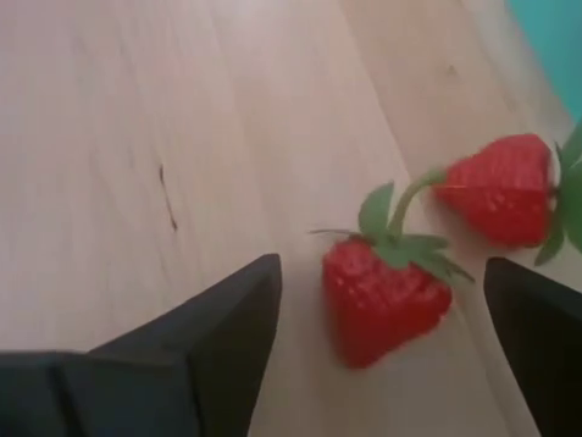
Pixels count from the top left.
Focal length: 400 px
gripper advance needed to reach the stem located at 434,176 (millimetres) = 30
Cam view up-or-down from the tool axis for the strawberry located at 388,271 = up
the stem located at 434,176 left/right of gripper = right
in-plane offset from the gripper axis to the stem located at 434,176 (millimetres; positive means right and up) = [17, 23]
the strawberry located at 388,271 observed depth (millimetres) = 92
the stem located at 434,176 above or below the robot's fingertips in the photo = above
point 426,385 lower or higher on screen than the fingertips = lower
